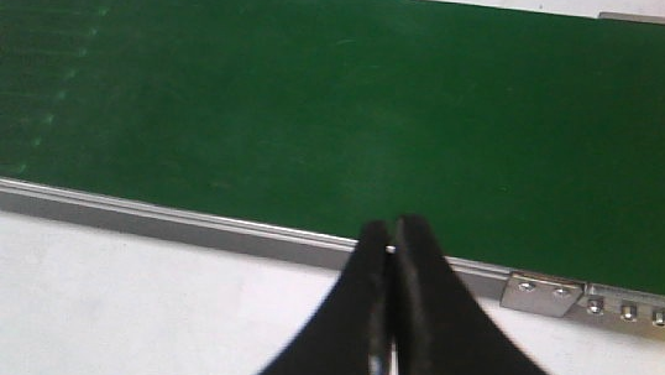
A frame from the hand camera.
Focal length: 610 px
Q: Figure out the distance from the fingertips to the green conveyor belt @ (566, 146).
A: About 210 millimetres
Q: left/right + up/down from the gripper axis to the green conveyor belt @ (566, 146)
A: 84 millimetres right, 59 millimetres down
